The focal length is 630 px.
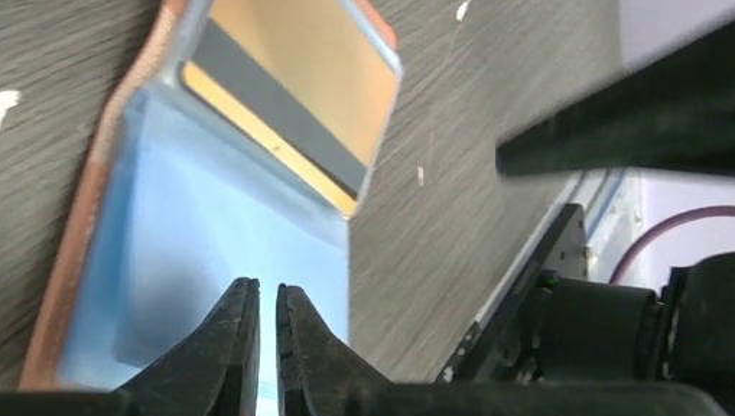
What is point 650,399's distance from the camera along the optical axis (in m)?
0.037

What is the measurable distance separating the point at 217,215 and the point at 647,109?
0.098 meters

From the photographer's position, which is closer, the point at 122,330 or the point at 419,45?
the point at 122,330

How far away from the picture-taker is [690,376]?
0.312 m

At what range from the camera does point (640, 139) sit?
4.97 inches

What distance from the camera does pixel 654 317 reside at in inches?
13.69

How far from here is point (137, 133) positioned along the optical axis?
140 mm

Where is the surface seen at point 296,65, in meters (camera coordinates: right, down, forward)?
(-0.021, -0.042, 0.183)

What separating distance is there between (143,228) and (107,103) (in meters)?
0.032

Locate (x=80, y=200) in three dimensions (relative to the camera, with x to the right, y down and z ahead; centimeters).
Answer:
(-6.6, -0.2, 13.7)

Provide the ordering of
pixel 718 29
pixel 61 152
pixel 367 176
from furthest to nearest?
pixel 367 176, pixel 61 152, pixel 718 29

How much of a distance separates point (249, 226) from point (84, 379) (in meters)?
0.059

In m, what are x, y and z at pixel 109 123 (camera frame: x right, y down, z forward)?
(-0.061, -0.020, 0.142)

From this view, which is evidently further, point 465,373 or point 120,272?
point 465,373

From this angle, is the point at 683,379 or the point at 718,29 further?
the point at 683,379

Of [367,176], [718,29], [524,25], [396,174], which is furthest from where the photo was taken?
[524,25]

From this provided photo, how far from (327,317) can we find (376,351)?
59 mm

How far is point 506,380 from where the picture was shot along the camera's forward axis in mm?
348

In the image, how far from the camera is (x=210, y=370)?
0.088 meters

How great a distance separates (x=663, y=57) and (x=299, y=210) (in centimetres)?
10.4

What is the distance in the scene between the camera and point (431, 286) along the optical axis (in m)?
0.292

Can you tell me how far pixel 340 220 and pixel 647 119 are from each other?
0.355 feet

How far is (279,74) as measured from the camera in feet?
0.579
